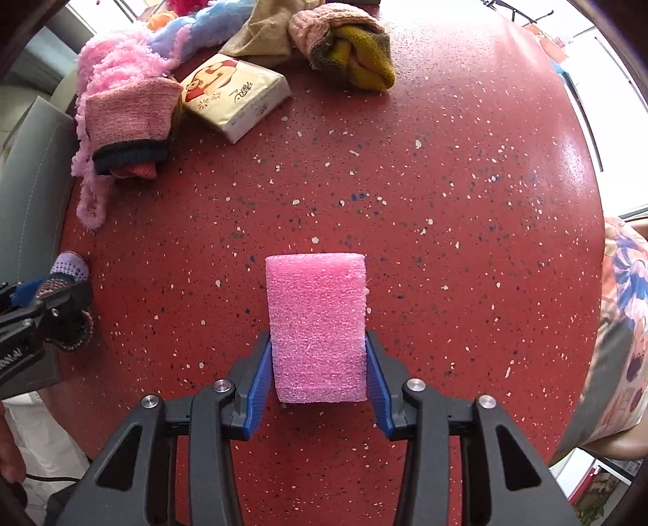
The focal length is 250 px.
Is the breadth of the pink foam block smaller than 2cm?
nope
